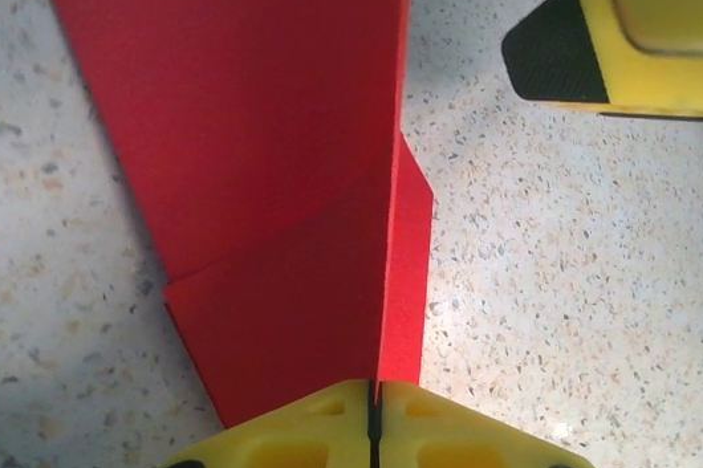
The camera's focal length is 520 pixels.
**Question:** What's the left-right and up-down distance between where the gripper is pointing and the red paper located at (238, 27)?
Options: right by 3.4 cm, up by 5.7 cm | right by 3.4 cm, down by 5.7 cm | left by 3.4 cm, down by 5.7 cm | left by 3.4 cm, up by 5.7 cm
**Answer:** left by 3.4 cm, up by 5.7 cm

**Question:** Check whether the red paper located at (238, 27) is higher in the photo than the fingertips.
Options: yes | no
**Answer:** yes

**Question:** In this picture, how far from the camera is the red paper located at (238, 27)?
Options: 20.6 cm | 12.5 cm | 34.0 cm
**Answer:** 12.5 cm

